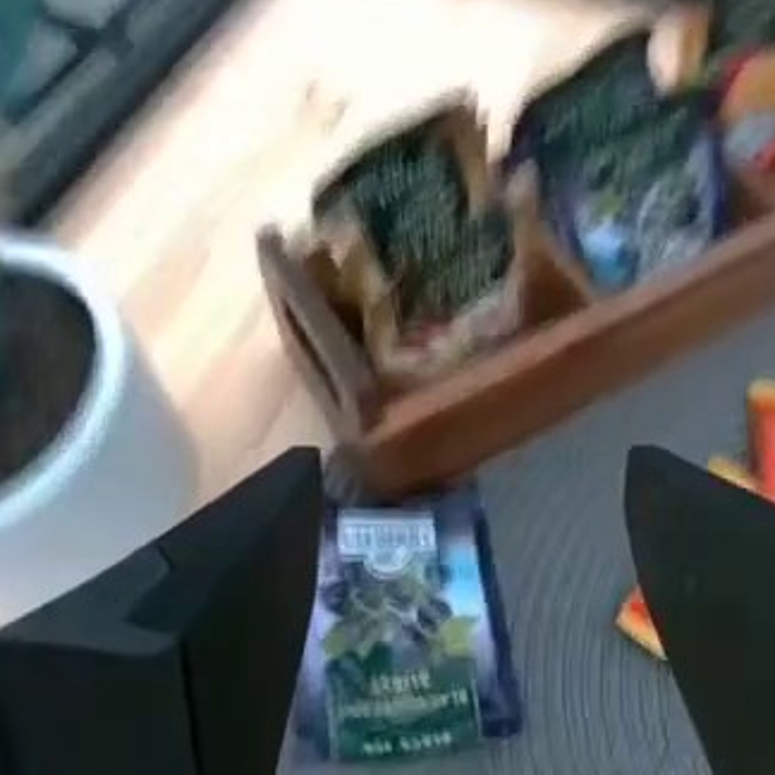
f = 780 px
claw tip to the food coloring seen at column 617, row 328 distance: No food coloring in this image.
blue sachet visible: Yes.
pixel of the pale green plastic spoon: Pale green plastic spoon not found.
